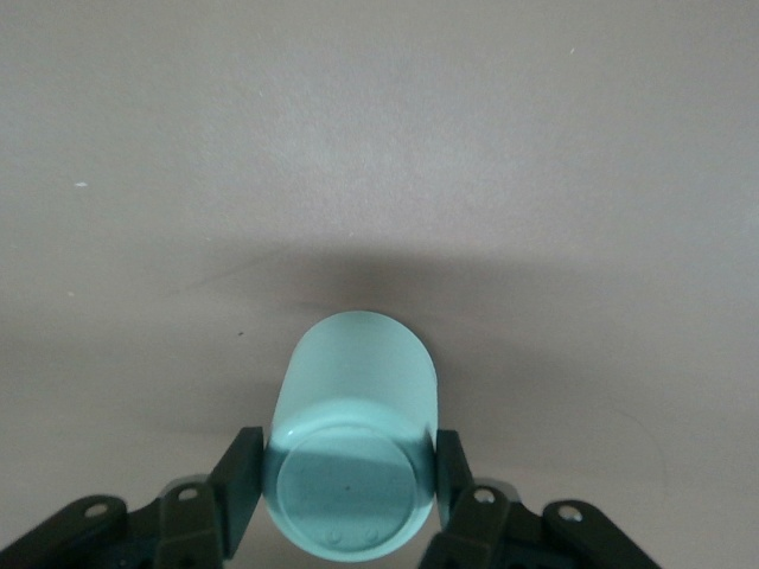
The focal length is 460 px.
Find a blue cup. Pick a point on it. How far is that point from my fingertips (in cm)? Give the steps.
Where the fingertips would meet: pixel (352, 453), depth ≈ 16.4 cm
Blue cup: pixel (349, 462), depth ≈ 14.0 cm
Forward = object depth - fingertip depth = 14.0 - 16.4 = -2.4 cm
Right of the fingertips ≈ 0.1 cm
Down from the fingertips ≈ -0.6 cm
Straight-line distance = √(forward² + right² + down²) = √((-2.4)² + 0.1² + (-0.6)²) = 2.5 cm
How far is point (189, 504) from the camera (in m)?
0.11
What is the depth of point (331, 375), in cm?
16.3
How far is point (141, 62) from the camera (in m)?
0.22
